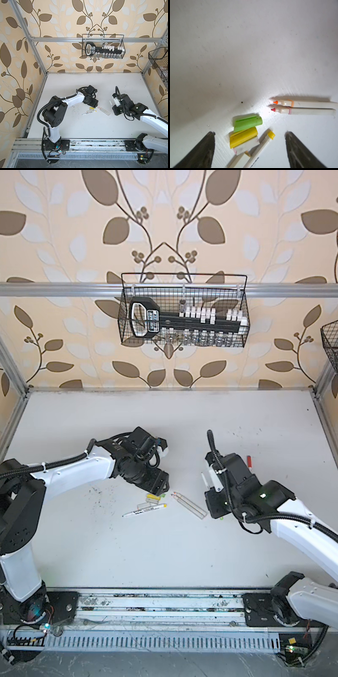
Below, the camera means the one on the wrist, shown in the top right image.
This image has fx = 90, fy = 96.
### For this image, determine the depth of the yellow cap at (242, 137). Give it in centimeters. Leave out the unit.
13.1

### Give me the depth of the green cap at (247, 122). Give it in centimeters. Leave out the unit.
13.1

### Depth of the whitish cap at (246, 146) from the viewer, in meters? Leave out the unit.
0.135

